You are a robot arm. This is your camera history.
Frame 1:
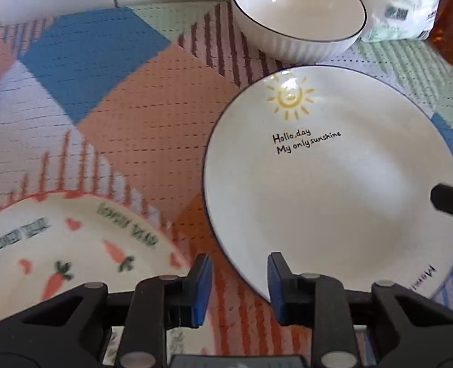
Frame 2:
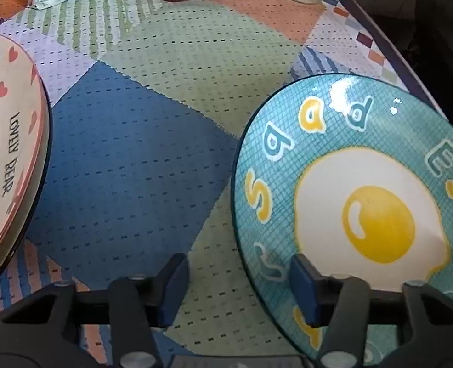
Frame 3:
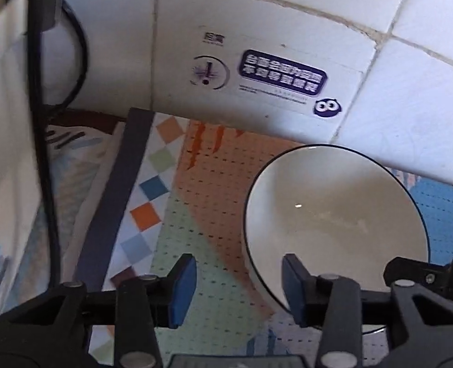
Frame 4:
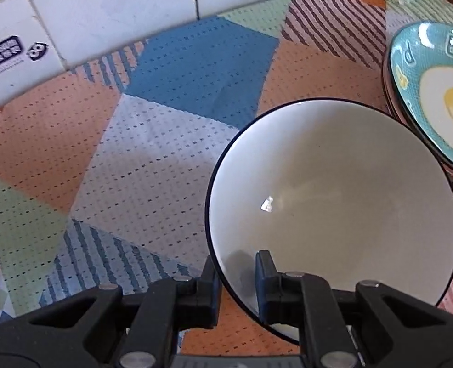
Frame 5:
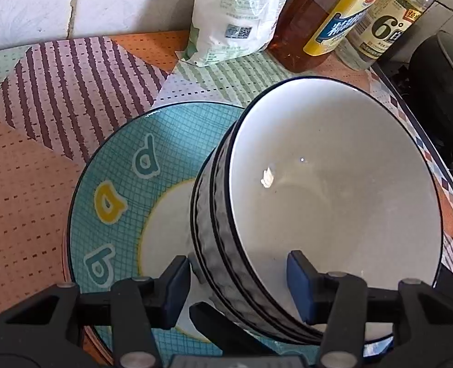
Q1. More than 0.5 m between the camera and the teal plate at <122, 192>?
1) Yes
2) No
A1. 2) No

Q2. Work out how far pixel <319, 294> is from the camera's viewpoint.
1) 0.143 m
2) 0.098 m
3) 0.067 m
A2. 2) 0.098 m

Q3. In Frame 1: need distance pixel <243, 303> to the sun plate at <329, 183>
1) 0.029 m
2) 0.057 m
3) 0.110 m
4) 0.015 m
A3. 3) 0.110 m

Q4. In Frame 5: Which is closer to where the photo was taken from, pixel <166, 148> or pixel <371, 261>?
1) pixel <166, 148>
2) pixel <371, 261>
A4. 2) pixel <371, 261>

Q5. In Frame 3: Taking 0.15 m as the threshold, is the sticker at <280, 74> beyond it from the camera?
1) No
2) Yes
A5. 2) Yes

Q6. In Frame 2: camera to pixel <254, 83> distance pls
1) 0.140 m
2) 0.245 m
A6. 2) 0.245 m

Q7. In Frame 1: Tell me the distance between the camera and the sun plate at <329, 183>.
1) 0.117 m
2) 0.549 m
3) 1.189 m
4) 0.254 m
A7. 4) 0.254 m

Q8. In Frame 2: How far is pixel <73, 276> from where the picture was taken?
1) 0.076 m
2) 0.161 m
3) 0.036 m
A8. 2) 0.161 m

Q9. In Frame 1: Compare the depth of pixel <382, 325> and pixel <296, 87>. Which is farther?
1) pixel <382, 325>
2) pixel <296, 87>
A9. 2) pixel <296, 87>

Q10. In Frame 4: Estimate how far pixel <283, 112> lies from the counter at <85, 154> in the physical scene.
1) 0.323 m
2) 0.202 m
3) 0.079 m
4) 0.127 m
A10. 2) 0.202 m

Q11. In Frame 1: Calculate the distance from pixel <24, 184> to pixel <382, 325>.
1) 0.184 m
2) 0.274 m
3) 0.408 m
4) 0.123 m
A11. 2) 0.274 m

